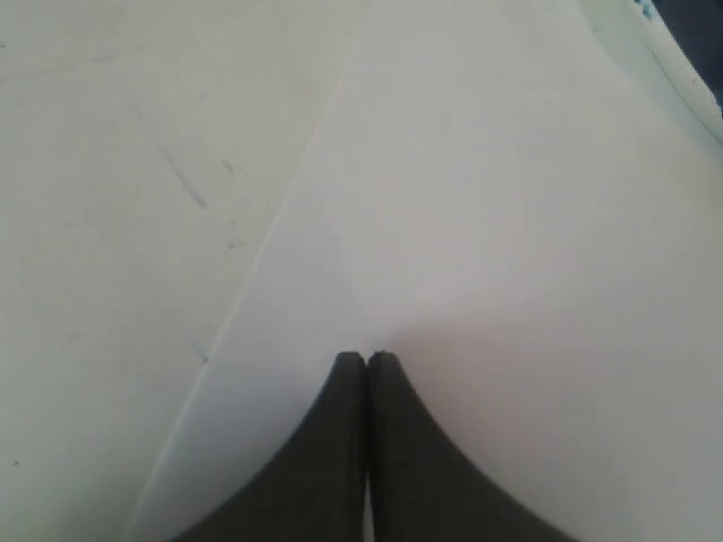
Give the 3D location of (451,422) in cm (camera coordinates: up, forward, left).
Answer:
(-4.2, 13.3, -2.2)

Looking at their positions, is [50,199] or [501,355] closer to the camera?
[50,199]

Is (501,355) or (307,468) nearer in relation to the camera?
(307,468)

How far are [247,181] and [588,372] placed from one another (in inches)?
4.23

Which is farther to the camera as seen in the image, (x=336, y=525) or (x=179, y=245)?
(x=179, y=245)

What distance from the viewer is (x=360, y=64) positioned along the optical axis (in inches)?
6.48

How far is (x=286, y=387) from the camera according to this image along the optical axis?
119 millimetres

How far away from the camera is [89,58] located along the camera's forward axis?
0.127 meters

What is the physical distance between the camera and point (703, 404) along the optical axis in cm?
17.3

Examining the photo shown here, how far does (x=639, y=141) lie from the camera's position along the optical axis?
0.695 ft

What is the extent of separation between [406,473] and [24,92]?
108 mm

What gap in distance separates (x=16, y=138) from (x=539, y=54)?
0.170m

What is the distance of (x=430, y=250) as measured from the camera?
15.0 cm

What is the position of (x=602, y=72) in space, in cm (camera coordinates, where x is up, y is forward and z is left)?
(6.7, 21.8, -9.4)

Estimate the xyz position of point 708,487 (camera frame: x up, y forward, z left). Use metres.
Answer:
(-0.069, 0.161, -0.100)

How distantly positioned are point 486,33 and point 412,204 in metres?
0.082

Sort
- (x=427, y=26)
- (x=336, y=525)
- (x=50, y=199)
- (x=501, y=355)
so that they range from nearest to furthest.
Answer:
(x=336, y=525) < (x=50, y=199) < (x=501, y=355) < (x=427, y=26)

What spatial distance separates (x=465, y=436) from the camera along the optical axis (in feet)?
0.439

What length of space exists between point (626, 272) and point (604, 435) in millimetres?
55

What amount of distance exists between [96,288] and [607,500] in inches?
5.23

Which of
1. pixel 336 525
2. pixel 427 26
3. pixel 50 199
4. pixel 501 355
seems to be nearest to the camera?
pixel 336 525

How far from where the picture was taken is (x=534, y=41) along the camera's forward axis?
8.14 inches

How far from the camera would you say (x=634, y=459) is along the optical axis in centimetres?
15.3
